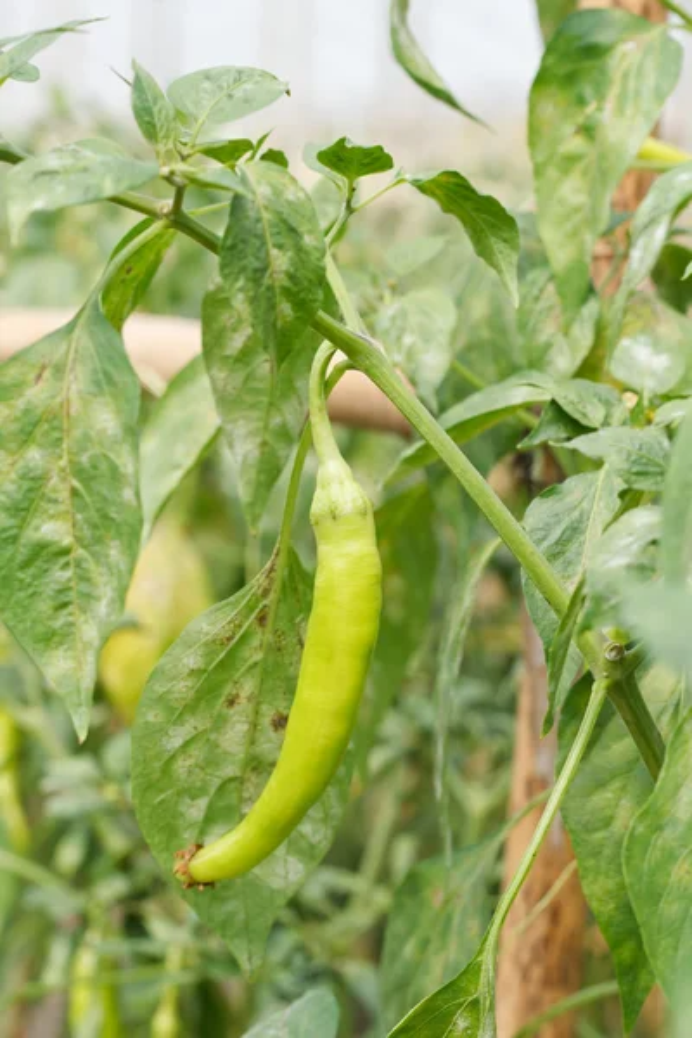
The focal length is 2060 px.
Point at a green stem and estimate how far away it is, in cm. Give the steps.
Position in the image: (448, 457)
Endpoints: (320, 312), (566, 606)
Span in pixels = √((566 - 320)² + (606 - 312)²) = 383 px
Real span ≈ 9.0 cm
Depth = focal length × real span / span in pixels = 2060 × 9.0 / 383 = 48.4 cm
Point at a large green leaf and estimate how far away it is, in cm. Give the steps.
Position in the image: (229, 749)
Endpoints: (232, 597), (243, 967)
Span in pixels = √((243 - 232)² + (967 - 597)²) = 370 px
Real span ≈ 9.9 cm
Depth = focal length × real span / span in pixels = 2060 × 9.9 / 370 = 55.1 cm
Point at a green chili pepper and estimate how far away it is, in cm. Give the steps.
Position in the image: (322, 663)
Endpoints: (255, 865), (333, 352)
Span in pixels = √((333 - 255)² + (865 - 352)²) = 519 px
Real span ≈ 12.0 cm
Depth = focal length × real span / span in pixels = 2060 × 12.0 / 519 = 47.6 cm
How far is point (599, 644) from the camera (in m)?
0.494
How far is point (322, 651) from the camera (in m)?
0.472
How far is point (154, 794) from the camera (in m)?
0.540
